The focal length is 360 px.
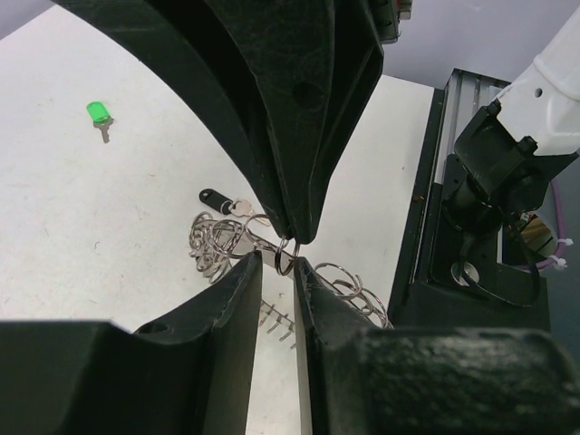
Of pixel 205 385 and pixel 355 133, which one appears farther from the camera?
pixel 355 133

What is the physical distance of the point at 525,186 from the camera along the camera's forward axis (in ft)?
1.006

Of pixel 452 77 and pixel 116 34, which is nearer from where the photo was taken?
pixel 116 34

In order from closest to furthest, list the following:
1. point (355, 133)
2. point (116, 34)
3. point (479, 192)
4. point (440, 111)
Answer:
point (116, 34) < point (479, 192) < point (355, 133) < point (440, 111)

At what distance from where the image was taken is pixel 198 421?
0.063m

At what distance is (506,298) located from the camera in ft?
1.210

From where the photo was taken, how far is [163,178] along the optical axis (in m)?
0.440

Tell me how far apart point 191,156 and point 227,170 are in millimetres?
53

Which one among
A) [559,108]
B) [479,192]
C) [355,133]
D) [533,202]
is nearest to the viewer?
[559,108]

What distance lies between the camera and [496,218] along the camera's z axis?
381mm

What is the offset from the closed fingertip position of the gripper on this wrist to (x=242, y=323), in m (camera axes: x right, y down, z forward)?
(-0.007, 0.010, -0.054)

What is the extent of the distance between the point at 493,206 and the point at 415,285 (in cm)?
11.2

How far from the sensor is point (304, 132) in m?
0.098

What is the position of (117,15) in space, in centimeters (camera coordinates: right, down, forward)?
(-3.4, -4.1, 7.1)

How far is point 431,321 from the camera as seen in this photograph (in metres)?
0.357

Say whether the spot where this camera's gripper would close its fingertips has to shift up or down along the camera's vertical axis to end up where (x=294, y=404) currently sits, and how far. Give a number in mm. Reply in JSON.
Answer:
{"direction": "down", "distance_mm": 143}

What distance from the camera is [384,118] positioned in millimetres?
523

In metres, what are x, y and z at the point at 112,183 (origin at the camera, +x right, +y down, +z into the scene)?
(-0.214, -0.046, 0.433)

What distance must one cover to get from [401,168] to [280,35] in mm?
429

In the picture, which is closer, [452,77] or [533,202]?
[533,202]

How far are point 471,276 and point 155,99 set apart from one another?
1.574 ft

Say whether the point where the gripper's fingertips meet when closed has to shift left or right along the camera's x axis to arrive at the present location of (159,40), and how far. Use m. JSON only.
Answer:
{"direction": "left", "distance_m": 0.023}

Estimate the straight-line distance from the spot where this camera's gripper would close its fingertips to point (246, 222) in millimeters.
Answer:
256

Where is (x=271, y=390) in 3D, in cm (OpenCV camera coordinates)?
(-1.5, 15.0, 31.5)

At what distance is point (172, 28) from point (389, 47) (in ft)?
1.987

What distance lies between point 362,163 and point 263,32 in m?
0.416

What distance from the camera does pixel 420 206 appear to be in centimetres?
43.9
